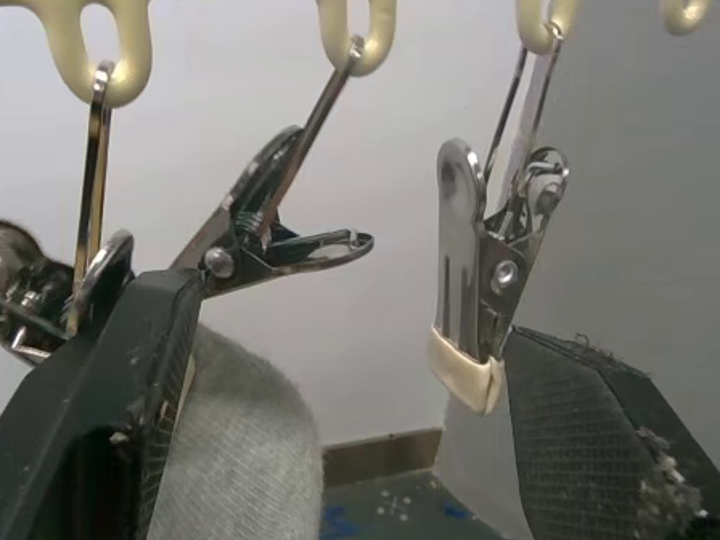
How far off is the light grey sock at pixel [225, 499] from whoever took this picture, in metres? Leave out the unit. 0.126
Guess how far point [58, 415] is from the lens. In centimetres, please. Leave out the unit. 6.3
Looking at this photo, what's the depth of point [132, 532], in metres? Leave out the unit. 0.066
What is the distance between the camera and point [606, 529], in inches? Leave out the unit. 2.9
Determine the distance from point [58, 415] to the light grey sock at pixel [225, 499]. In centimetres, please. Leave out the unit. 7.0
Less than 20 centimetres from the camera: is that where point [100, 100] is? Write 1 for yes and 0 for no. 1
